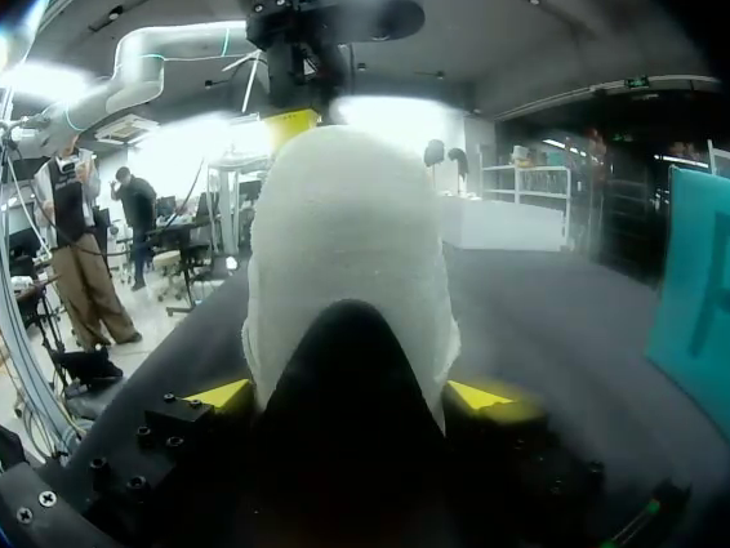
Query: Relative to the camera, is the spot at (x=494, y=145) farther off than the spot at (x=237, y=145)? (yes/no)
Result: Yes.
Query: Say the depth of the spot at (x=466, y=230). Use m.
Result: 0.50
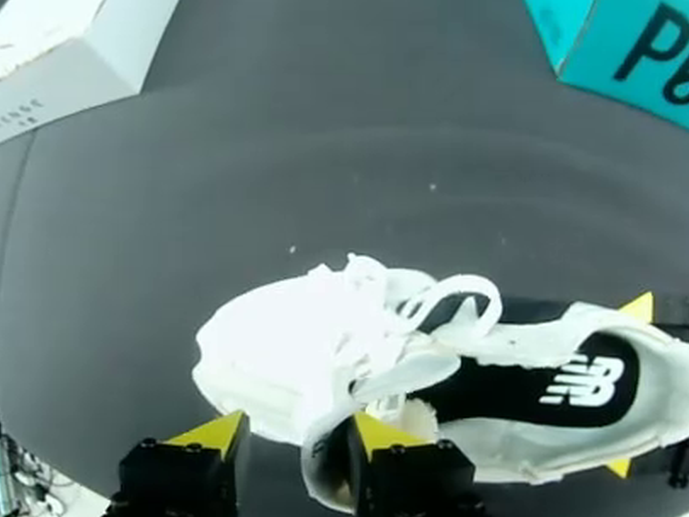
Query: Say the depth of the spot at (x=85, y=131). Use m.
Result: 0.29
